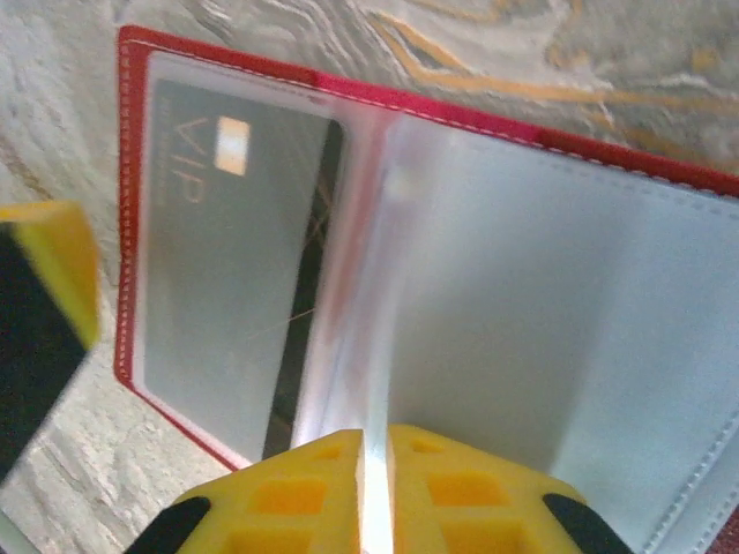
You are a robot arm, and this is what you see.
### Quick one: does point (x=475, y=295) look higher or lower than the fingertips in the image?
Higher.

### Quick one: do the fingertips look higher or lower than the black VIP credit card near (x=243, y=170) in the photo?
Lower.

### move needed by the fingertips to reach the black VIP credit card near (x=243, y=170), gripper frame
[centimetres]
3.1 cm to the left, then 4.9 cm up, then 3.8 cm forward.

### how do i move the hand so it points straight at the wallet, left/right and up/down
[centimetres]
0.5 cm to the left, then 3.5 cm up.

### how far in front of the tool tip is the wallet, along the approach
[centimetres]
About 2.1 cm.

